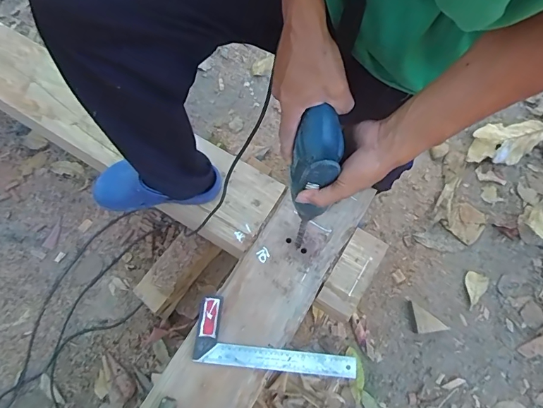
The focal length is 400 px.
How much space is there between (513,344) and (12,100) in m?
1.43

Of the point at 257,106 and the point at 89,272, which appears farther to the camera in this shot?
the point at 257,106

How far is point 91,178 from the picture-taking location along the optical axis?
1.25 metres

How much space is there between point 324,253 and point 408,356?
49.7 cm

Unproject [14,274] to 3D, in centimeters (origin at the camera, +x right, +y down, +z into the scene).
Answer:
(-72.7, 19.9, 112.9)

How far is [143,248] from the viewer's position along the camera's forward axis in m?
1.16

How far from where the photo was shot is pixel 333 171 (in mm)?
450

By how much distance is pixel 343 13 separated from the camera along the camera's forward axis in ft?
1.45

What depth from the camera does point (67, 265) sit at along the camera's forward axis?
3.786 ft

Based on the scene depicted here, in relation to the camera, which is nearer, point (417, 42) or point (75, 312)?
point (417, 42)

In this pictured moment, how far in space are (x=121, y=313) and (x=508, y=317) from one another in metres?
1.08

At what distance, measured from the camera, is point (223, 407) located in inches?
27.77

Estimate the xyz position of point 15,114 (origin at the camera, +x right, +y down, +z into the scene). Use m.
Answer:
(-0.839, -0.294, 1.306)

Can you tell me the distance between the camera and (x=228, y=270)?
1117mm

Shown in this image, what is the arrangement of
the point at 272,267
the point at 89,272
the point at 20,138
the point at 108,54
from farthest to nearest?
the point at 20,138, the point at 89,272, the point at 272,267, the point at 108,54

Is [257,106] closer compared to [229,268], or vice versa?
[229,268]

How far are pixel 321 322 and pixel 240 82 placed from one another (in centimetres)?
83.3

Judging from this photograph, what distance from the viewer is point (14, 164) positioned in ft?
4.09

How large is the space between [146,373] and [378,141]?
92.5 centimetres

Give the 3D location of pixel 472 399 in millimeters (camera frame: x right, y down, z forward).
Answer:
(526, 513, 1046)

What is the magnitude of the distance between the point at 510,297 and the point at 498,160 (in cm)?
43.1

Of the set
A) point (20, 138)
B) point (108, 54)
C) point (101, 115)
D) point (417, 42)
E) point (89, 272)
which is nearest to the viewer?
point (417, 42)

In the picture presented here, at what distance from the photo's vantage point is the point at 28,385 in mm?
1039
